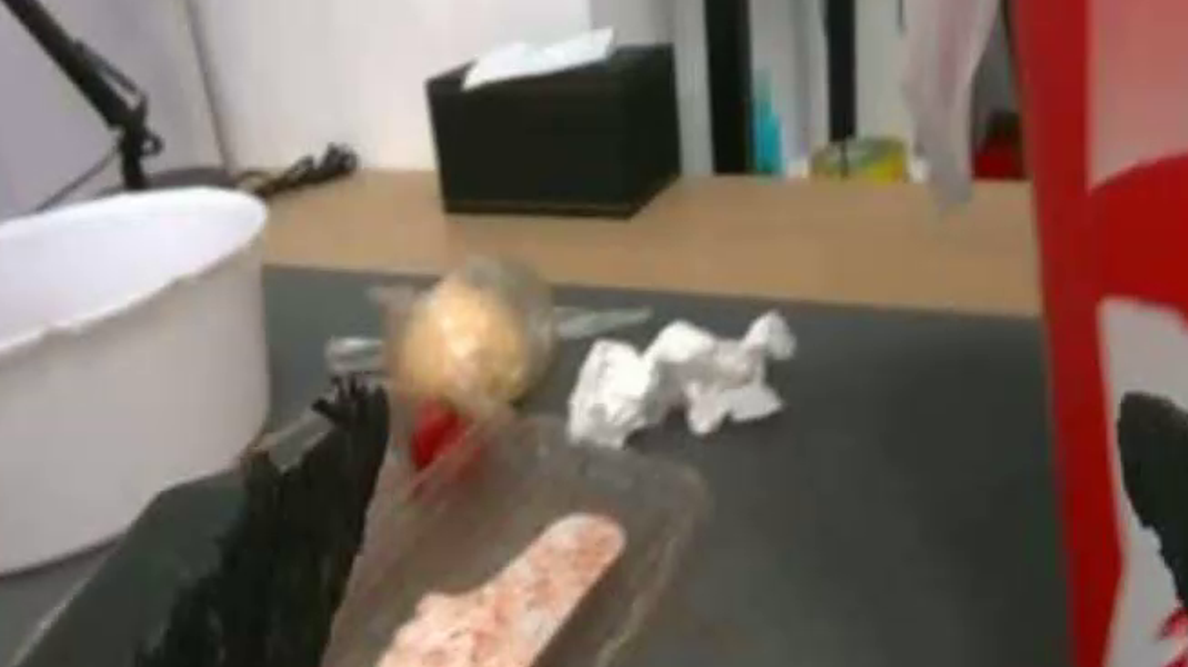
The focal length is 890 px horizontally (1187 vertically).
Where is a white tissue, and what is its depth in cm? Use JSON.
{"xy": [704, 375], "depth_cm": 47.4}
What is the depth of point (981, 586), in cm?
35.4
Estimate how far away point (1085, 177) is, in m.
0.204
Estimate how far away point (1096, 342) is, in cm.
21.1
